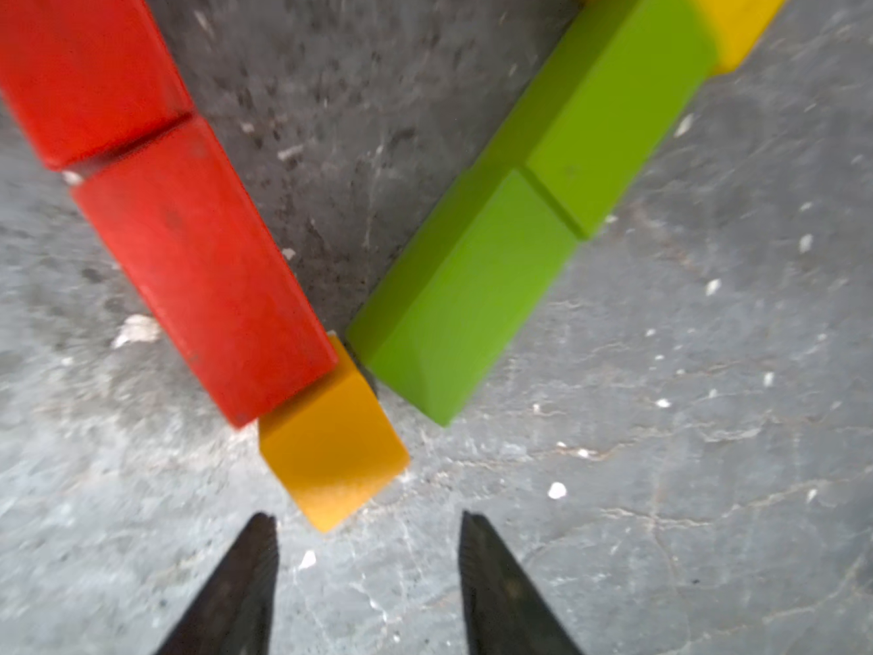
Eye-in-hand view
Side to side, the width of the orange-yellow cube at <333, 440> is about 1.1 in.
